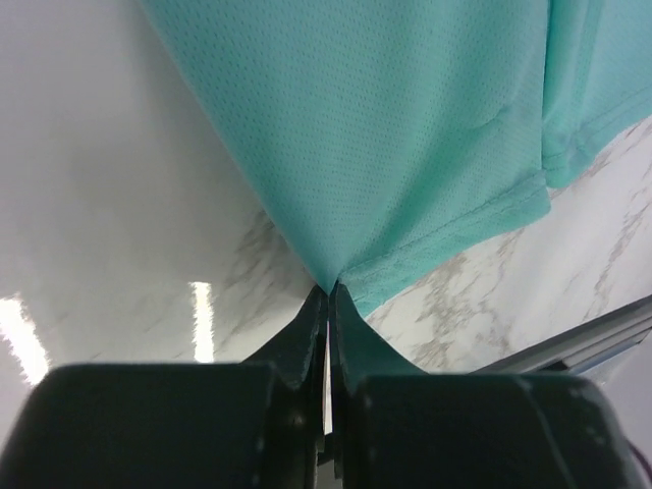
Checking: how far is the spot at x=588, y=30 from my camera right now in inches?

5.3 inches

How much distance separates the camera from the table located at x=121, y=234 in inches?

4.0 inches

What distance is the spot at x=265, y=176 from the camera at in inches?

4.3 inches

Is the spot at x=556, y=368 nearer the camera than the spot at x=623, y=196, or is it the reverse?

the spot at x=623, y=196

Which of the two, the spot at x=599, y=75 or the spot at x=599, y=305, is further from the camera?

the spot at x=599, y=305

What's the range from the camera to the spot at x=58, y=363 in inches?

4.5 inches

